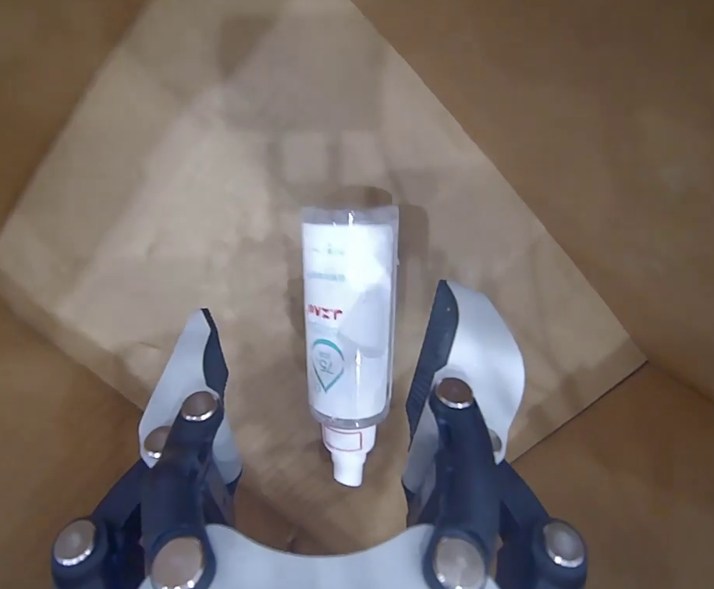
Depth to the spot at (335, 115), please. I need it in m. 0.160
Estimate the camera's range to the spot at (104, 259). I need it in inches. 7.1
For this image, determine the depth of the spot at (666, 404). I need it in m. 0.183
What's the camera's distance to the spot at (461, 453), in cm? 7.7
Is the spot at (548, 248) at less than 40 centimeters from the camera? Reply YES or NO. YES.
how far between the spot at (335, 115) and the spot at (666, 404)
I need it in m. 0.207
